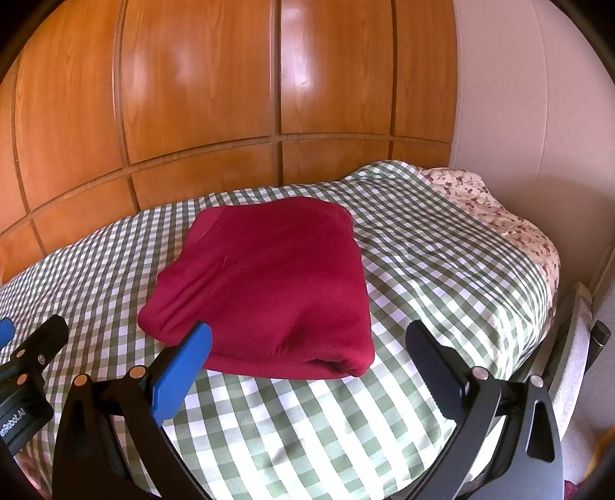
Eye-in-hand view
- how far between point (456, 360) and the folded red garment at (265, 285)
[metres]
- roughly 0.140 m
- Not the pixel distance, the real one: how far is the checked bed at (423, 262) from point (286, 380), in metres?
- roughly 0.245 m
- From where this photo was taken, how far away is the checked bed at (423, 262), in metres?
- roughly 0.306 m
- What depth would a depth sensor at the camera report for the folded red garment at (265, 285), in metres?
- roughly 0.177 m
- How much farther away does point (391, 342) sit than point (456, 360), in metres?
- roughly 0.126 m
- Of point (286, 380) and point (180, 118), is the latter farther from the camera? Reply YES or NO.
- YES
- What's the distance to point (298, 322) from the camera position, in metres?
- roughly 0.163 m
